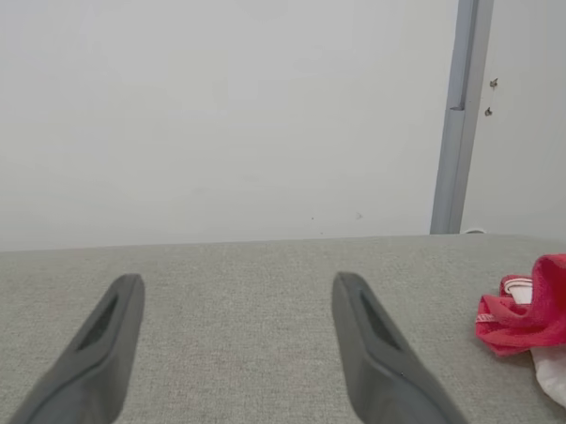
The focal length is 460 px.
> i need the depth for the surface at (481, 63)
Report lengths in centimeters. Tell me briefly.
I'd say 63.3 centimeters.
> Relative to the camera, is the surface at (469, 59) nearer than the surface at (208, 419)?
Nope.
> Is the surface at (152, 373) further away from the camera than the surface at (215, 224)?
Nope.
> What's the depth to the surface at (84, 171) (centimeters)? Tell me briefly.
The camera is 61.3 centimeters from the surface at (84, 171).
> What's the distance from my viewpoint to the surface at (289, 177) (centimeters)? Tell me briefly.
That's 64.5 centimeters.
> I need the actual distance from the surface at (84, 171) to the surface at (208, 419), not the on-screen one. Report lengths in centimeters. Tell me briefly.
Somewhere around 45.4 centimeters.
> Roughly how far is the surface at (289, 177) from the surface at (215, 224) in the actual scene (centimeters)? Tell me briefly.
That's roughly 12.6 centimeters.
